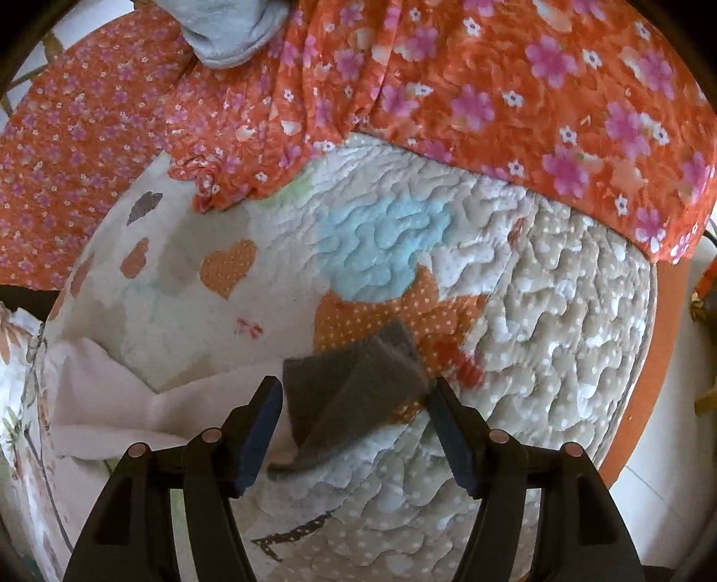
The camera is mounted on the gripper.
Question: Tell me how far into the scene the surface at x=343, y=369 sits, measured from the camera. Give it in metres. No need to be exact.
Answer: 0.13 metres

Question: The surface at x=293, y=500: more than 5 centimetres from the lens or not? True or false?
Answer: True

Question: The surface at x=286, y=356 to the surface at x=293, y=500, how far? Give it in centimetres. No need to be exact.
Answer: 8 centimetres

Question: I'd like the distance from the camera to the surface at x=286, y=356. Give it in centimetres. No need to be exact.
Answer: 15 centimetres

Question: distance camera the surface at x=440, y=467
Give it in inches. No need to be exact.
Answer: 4 inches

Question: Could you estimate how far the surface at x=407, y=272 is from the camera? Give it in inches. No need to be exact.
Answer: 6 inches

